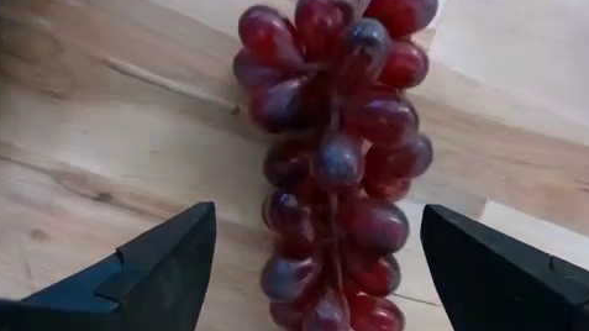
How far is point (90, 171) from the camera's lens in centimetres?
15.2

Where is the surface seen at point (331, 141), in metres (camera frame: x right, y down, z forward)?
(0.011, -0.007, 0.121)

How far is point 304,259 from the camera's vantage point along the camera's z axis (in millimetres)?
131

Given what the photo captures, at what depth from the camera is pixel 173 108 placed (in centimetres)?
15.2

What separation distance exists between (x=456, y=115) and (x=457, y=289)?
3.63 inches

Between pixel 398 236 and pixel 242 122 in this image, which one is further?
pixel 242 122

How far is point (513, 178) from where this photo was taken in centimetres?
16.9

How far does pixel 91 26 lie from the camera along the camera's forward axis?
0.15m

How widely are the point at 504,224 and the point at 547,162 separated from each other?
0.03 m

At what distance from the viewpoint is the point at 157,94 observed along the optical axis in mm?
151

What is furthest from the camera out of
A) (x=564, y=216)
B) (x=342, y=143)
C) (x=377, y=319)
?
(x=564, y=216)

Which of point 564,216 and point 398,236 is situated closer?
point 398,236

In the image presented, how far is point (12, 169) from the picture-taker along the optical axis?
0.15 meters

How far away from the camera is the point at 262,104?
12.7cm

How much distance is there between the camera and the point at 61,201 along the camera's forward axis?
0.15m

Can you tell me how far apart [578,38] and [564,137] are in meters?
0.04

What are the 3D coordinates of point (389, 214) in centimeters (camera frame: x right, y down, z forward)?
(2.9, 1.5, 12.4)

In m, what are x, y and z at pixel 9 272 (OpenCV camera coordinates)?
(-0.111, 0.042, 0.154)

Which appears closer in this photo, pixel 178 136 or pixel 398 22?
pixel 398 22

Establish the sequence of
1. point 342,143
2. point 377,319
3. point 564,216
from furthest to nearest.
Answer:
1. point 564,216
2. point 377,319
3. point 342,143

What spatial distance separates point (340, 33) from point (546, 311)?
3.47 inches

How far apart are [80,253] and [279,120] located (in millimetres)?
97

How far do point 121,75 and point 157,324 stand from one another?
0.359 feet
